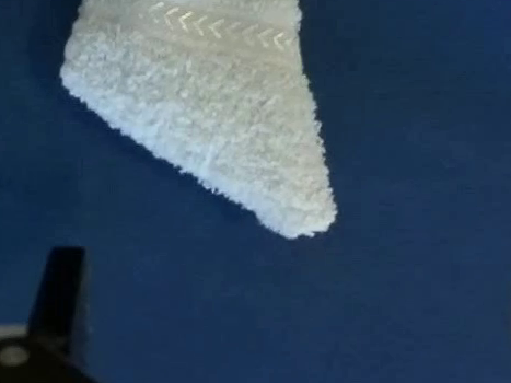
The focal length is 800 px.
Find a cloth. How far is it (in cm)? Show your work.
Position in the image: (206, 25)
Edges: (64, 56), (301, 16)
Apparent size = √((301 - 64)² + (56 - 16)²) = 240 px
Physical size ≈ 9.5 cm
Distance = focal length · physical size / apparent size = 800 · 9.5 / 240 = 31.7 cm
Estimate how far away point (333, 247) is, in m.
0.34
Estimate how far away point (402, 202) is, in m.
0.34
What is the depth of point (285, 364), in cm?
34.8
